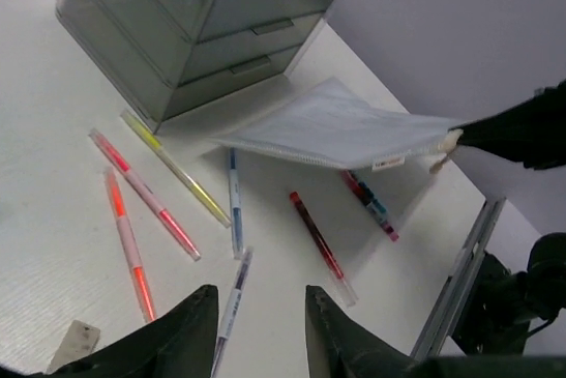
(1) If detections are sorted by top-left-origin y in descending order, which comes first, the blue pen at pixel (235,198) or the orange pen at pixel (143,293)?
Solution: the orange pen
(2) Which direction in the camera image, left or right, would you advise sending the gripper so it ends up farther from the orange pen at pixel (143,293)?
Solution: right
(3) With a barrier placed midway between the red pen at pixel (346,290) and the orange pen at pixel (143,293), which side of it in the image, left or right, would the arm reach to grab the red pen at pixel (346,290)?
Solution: right
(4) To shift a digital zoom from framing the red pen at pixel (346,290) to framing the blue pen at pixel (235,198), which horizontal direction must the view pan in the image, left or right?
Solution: left
